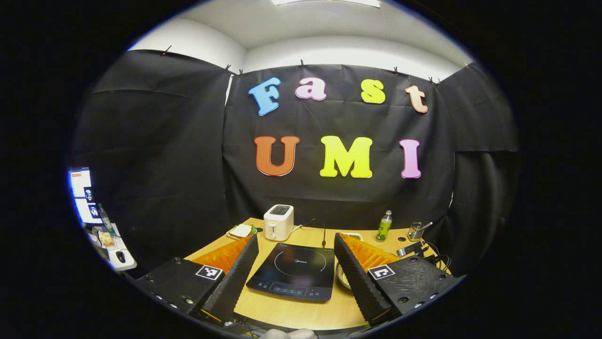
If I'm looking through this camera, how far away is the white toaster located at x=278, y=221? In inches, please. Just the number. -> 26.4
How far does the camera sit from pixel x=256, y=83? In inches, please. Just the number. -> 40.7
Tell me how far into the scene the green bottle located at x=384, y=226 sits, measured from the camera. In inches, please. Just the number. -> 23.8
